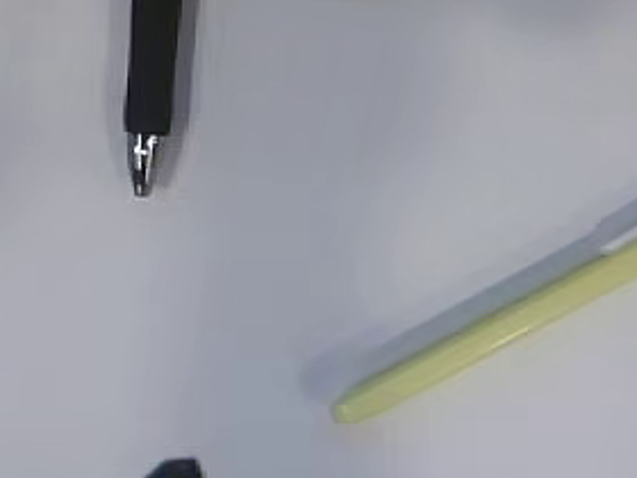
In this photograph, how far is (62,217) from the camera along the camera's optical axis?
11.77 inches

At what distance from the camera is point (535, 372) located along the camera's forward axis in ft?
0.938

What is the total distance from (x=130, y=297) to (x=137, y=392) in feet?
0.085

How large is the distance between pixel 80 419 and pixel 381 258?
0.092m

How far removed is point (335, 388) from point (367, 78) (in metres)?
0.081

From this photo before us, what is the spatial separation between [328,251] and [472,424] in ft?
0.194

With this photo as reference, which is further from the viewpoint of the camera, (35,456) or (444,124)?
(35,456)

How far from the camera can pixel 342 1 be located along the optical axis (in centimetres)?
27.9

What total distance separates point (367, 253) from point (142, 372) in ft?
0.223

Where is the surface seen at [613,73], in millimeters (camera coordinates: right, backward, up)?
(73, -271, 41)

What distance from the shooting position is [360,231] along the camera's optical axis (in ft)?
0.943

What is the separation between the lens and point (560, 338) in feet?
0.931

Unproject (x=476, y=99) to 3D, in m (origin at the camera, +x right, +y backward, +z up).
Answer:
(0.040, -0.278, 0.035)

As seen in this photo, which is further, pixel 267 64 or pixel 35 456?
pixel 35 456

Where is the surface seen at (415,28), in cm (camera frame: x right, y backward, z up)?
(2.4, -27.7, 5.2)

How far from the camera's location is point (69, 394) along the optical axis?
30.7 cm

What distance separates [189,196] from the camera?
293mm

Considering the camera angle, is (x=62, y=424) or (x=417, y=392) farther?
(x=62, y=424)

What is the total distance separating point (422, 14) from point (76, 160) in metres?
0.096

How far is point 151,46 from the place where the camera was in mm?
279

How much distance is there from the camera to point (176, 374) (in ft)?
0.988
